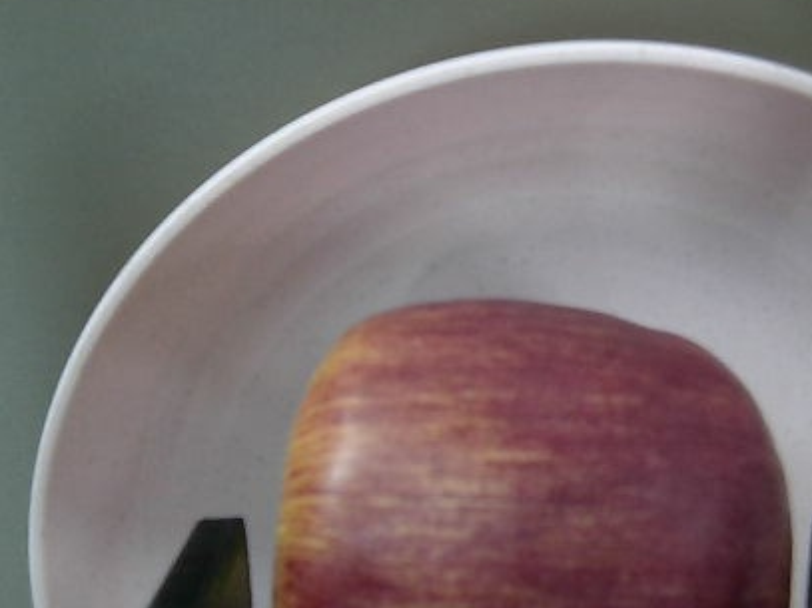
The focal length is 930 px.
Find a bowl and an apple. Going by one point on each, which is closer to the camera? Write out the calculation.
Bowl: pixel (725, 200), depth ≈ 16.0 cm
Apple: pixel (533, 551), depth ≈ 10.8 cm
Comparison: 10.8 < 16.0
Answer: apple
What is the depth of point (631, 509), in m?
0.110
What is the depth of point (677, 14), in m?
0.160
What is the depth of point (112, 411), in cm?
16.2
